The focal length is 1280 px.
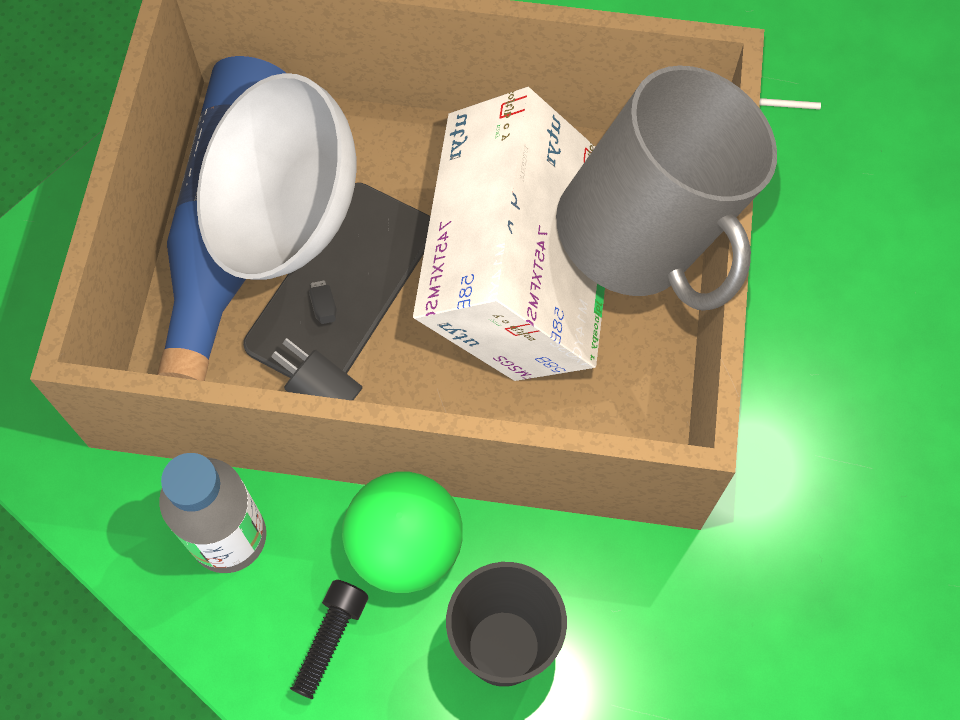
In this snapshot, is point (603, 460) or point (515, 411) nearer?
point (603, 460)

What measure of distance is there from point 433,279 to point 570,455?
5.71 inches

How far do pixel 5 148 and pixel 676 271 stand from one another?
1171 mm

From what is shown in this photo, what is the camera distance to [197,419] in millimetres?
751

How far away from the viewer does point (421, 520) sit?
0.745m

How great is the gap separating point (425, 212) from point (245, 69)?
15.7cm

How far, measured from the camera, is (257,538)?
2.588ft

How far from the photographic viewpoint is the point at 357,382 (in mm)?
826

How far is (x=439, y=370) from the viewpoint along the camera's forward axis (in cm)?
85.4

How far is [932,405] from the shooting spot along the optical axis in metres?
0.848

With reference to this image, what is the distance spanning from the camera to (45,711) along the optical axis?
138.2 cm

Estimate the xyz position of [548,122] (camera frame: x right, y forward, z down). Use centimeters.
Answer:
(4.3, 80.9, -15.0)

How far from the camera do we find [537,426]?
71.5 cm

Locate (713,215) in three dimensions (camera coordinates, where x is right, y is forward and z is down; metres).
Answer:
(0.130, 0.711, -0.080)

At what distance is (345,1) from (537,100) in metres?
0.146

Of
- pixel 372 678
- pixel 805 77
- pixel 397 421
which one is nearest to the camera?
pixel 397 421
